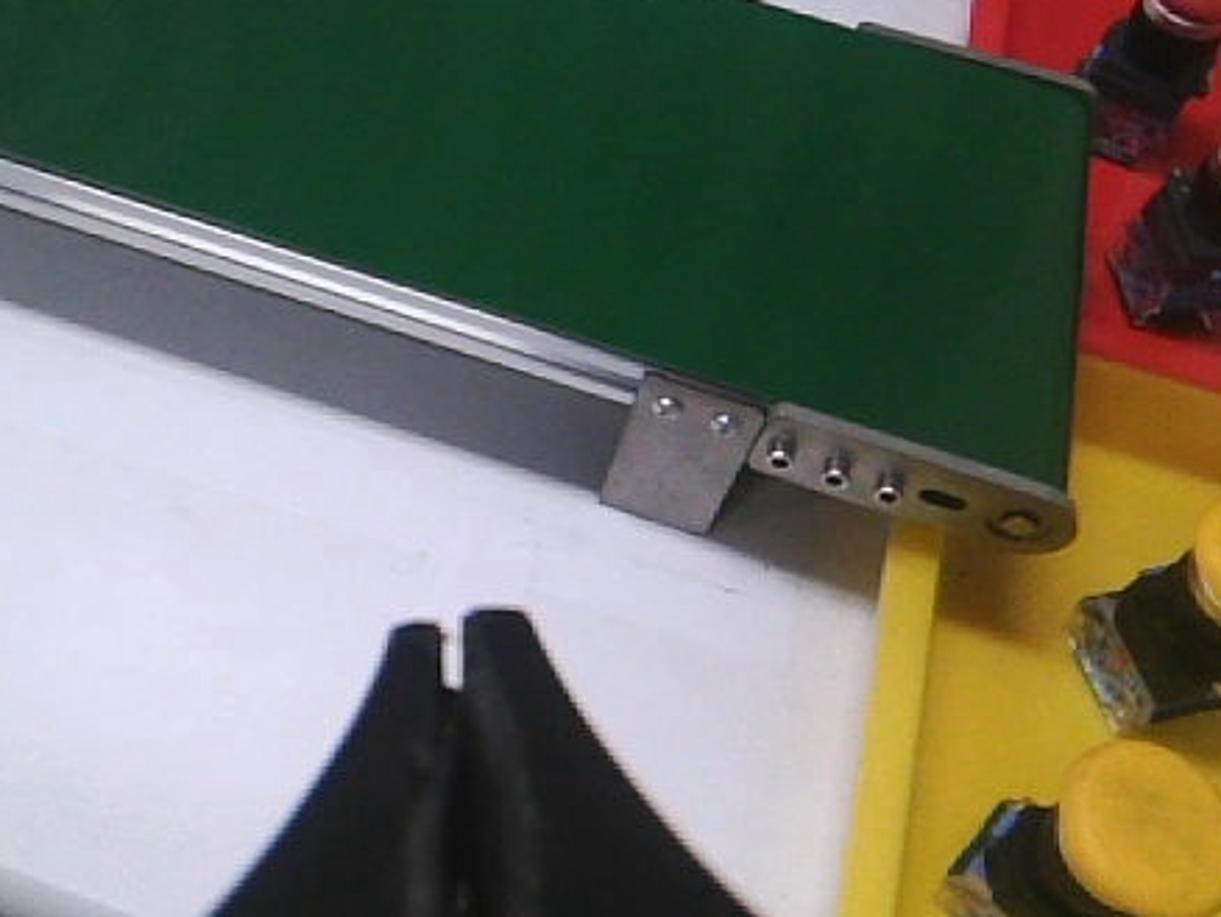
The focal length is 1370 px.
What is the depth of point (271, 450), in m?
0.41
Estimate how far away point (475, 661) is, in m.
0.10
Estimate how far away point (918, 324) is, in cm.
36.9
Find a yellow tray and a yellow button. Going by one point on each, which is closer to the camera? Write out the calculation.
Yellow tray: at (979, 717), depth ~ 38.0 cm
Yellow button: at (1147, 834), depth ~ 29.0 cm
Depths: 29.0 < 38.0
Closer: yellow button
